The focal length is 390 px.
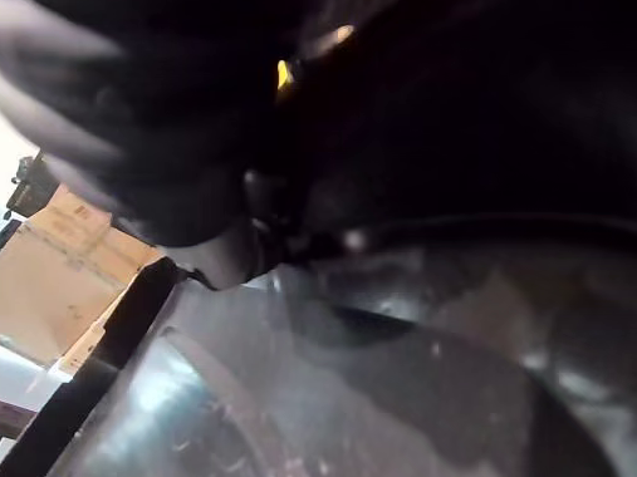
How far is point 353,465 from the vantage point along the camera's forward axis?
8.9 cm

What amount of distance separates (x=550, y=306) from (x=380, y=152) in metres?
0.048

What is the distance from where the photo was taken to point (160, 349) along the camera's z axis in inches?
7.31

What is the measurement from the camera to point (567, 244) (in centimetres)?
8.3

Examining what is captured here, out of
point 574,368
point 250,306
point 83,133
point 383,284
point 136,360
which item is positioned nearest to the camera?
point 83,133

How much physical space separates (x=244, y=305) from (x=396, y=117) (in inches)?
3.64

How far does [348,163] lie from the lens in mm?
98

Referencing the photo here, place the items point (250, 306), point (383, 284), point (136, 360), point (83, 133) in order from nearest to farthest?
1. point (83, 133)
2. point (383, 284)
3. point (250, 306)
4. point (136, 360)

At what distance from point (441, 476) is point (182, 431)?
113mm

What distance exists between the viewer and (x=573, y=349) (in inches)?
2.92

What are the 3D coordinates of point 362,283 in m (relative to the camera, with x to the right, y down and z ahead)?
(0.012, 0.012, 0.107)

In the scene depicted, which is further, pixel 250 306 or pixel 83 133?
pixel 250 306

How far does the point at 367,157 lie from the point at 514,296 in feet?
0.145

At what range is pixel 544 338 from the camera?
0.078m

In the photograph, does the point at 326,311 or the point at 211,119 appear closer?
the point at 211,119

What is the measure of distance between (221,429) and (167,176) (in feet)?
0.340

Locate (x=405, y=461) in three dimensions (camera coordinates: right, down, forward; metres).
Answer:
(0.018, 0.047, 0.082)

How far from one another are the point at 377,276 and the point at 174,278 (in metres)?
0.163

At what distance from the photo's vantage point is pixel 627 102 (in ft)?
0.237

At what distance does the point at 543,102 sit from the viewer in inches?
3.04

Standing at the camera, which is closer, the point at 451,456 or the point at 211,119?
the point at 211,119

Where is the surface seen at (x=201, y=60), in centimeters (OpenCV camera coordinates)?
(-1.4, -2.2, 4.9)

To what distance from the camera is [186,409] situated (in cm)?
15.5
